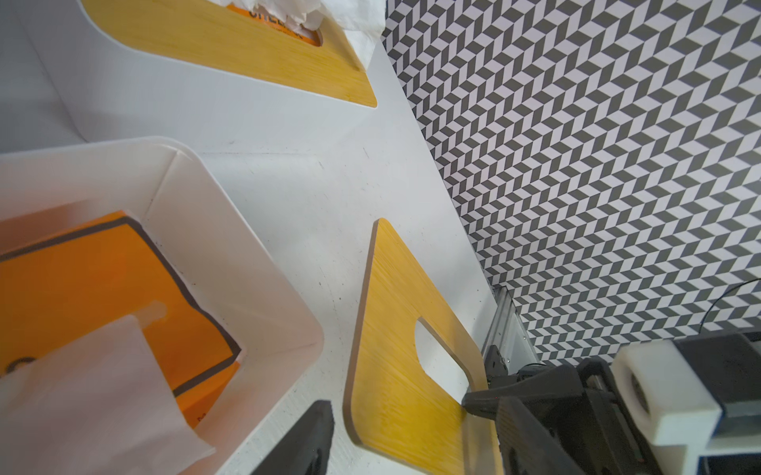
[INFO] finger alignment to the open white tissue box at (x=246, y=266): Left by 9.6 cm, up by 0.9 cm
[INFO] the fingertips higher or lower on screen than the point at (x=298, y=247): Lower
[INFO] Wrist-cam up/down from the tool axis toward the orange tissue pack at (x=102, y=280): Up
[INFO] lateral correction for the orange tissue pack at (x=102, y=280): Left
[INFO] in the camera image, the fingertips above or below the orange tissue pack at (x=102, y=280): Below
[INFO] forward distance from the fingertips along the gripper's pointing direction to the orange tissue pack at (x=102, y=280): 3.3 cm
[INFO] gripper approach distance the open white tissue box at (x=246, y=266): 7.8 cm
